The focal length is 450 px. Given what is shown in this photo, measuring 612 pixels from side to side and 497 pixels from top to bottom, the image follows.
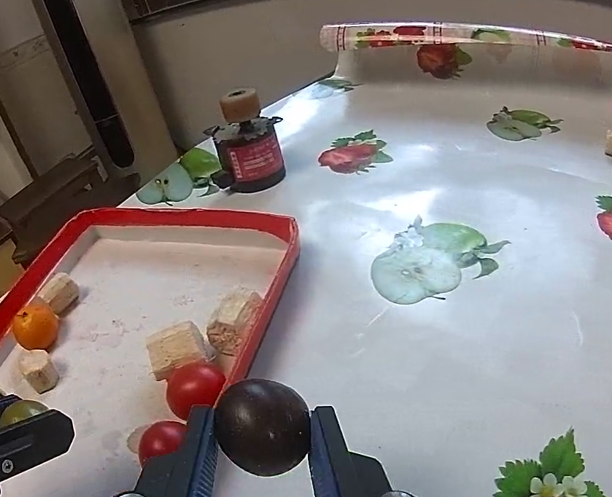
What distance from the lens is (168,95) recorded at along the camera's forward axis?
2.070 m

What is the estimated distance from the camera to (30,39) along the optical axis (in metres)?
1.684

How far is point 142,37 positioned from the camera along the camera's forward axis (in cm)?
190.2

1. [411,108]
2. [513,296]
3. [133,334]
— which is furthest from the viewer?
[411,108]

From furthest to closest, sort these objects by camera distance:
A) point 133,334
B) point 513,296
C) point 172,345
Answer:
point 133,334 → point 513,296 → point 172,345

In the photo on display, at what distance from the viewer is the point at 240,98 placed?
369 mm

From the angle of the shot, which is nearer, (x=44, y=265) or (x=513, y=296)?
(x=513, y=296)

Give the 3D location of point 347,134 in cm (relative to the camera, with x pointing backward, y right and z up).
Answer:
(-48.1, 4.7, 12.5)

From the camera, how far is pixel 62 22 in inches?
58.42

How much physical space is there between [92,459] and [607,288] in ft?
1.085

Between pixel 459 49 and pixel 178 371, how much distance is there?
0.529m

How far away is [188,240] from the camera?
349 mm

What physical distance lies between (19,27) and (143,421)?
2.192m

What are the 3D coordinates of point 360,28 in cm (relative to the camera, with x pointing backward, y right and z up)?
(-52.1, 7.4, 28.0)

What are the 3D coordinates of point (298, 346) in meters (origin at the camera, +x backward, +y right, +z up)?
(-0.258, -0.004, -0.057)

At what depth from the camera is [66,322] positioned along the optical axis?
29.7 cm

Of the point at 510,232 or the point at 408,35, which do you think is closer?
the point at 510,232

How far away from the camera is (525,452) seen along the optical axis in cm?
17.9

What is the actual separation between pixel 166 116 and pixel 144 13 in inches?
22.48

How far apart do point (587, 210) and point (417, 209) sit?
0.143m

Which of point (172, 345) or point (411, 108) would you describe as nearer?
point (172, 345)

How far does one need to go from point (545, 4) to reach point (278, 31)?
37.57 inches

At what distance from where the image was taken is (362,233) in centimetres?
33.3
